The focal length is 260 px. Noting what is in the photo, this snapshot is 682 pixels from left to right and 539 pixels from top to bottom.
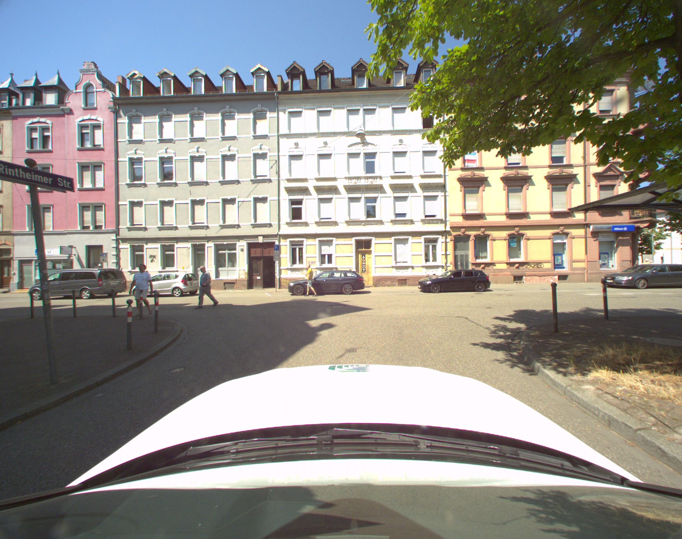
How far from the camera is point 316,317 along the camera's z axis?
793cm

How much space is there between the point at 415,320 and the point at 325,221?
1451 cm

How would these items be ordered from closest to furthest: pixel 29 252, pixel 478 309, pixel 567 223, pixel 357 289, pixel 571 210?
pixel 571 210, pixel 478 309, pixel 357 289, pixel 567 223, pixel 29 252

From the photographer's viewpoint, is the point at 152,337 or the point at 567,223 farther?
the point at 567,223

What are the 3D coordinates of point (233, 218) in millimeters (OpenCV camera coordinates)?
(-9179, -4033, 20898)

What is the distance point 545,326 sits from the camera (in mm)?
5861

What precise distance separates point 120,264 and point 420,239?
2467cm

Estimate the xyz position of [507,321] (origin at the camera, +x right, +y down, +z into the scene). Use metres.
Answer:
(4.37, 1.44, 6.91)

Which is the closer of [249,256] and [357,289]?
[357,289]

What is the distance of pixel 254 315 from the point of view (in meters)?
8.90

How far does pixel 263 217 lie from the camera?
20819 mm

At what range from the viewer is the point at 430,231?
2005 centimetres

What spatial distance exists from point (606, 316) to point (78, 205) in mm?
32931

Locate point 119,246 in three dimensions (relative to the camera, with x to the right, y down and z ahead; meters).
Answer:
(-18.63, -1.74, 21.05)

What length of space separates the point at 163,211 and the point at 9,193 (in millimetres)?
13299

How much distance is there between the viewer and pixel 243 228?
20.7m

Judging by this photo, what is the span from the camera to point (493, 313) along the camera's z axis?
7.98 meters

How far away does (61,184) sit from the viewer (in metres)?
3.58

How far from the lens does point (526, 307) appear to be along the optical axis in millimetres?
8960

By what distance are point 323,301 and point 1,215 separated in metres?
30.6

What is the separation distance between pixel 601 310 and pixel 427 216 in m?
14.4

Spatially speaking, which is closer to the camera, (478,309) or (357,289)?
(478,309)

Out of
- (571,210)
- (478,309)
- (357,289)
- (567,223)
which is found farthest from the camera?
(567,223)
